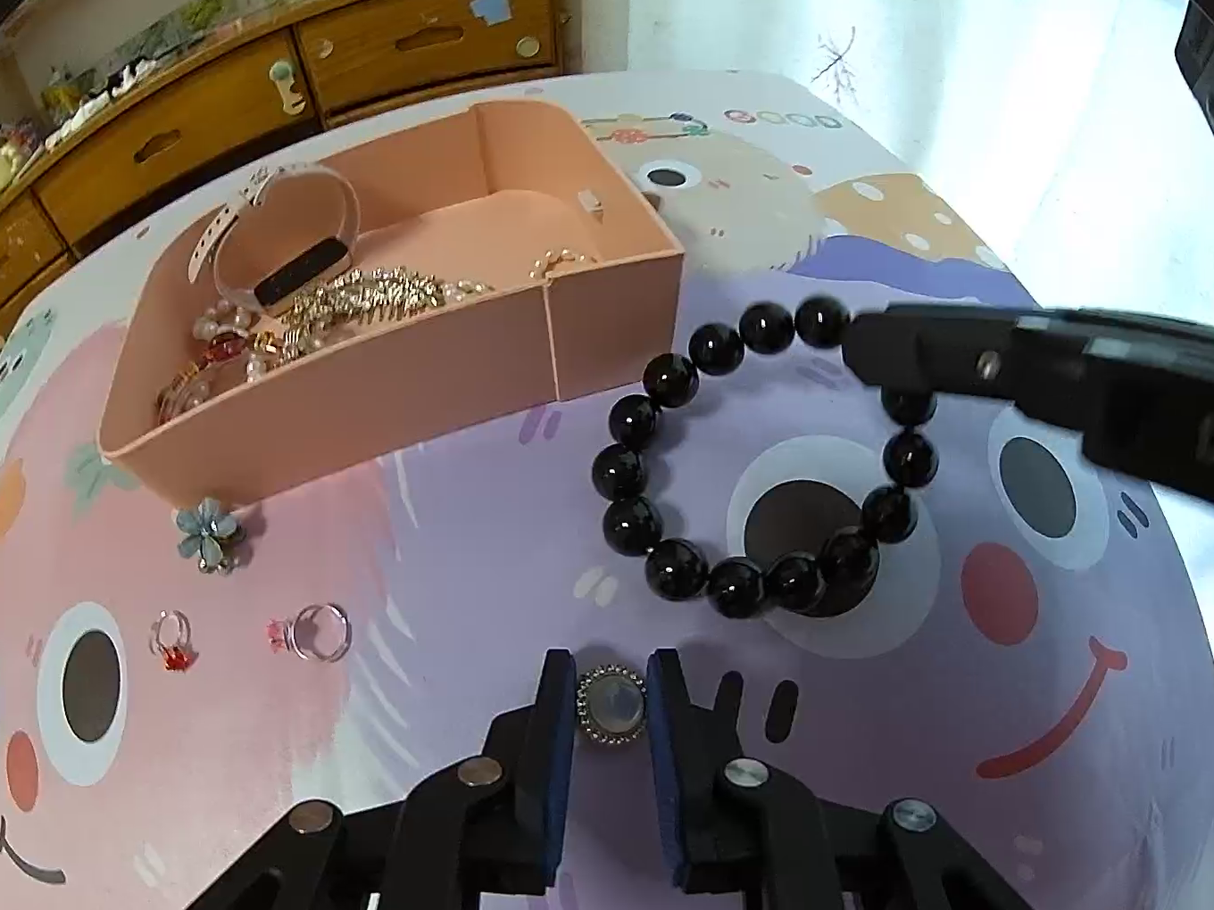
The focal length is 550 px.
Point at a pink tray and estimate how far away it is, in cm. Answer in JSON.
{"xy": [355, 408], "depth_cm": 13.7}
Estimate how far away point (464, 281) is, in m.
0.184
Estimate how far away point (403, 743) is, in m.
0.125
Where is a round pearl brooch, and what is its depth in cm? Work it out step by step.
Location: (611, 707)
Endpoints: (611, 664), (611, 748)
Size in the image = 748 − 664 = 84 px
Real size ≈ 2.1 cm
Depth = focal length × real size ÷ size in the image = 550 × 2.1 ÷ 84 = 13.8 cm
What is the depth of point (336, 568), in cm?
14.4
